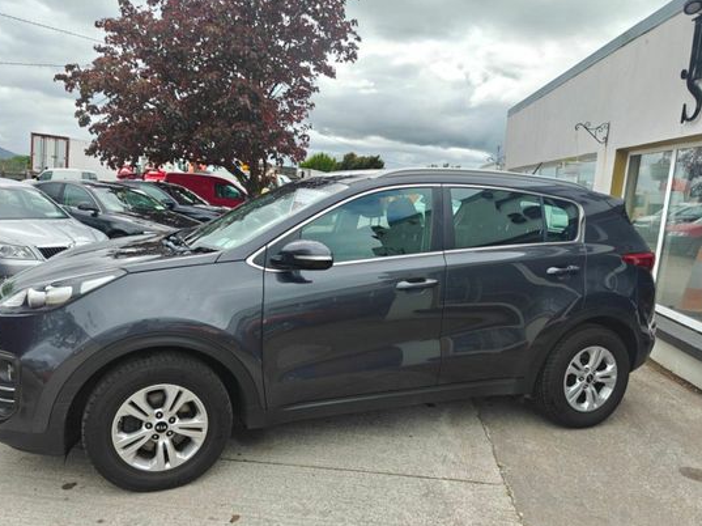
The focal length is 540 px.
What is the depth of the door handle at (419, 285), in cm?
297.4
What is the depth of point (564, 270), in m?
3.28
